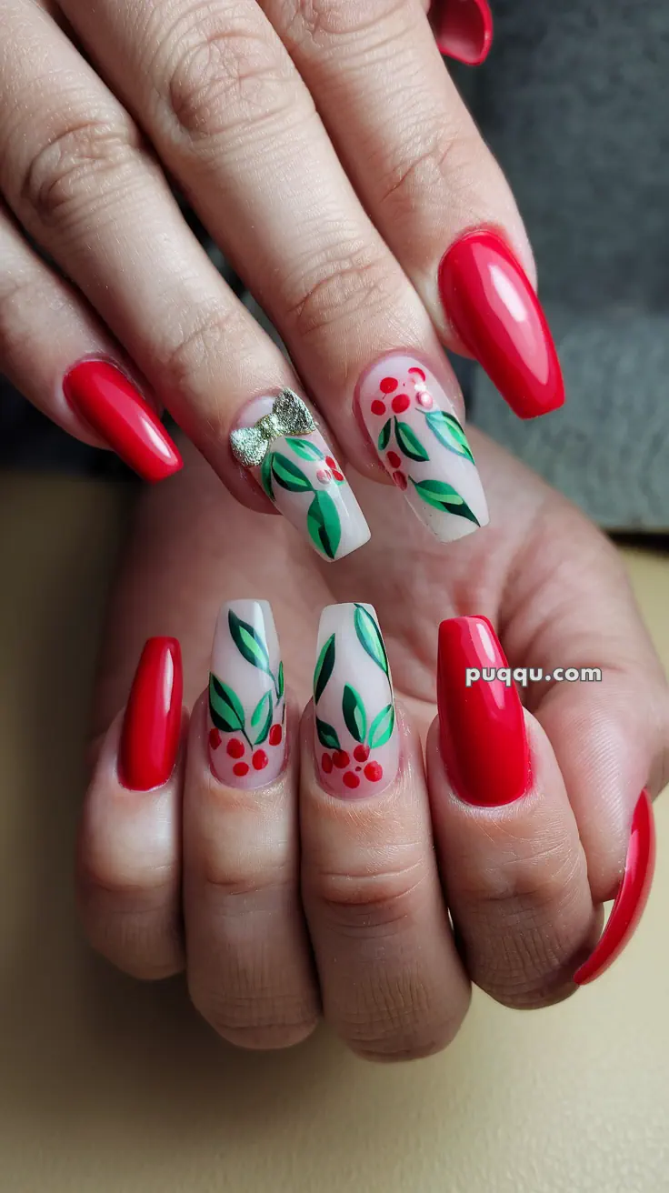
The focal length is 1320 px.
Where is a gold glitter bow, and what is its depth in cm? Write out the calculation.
Position in the image: (272, 428)
Opposite edges: (235, 456), (304, 405)
Apparent size = √((304 - 235)² + (456 - 405)²) = 86 px
Physical size ≈ 1.1 cm
Depth = focal length · physical size / apparent size = 1320 · 1.1 / 86 = 16.9 cm
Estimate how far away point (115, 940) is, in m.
0.177
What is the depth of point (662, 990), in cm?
18.6
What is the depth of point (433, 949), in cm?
16.9
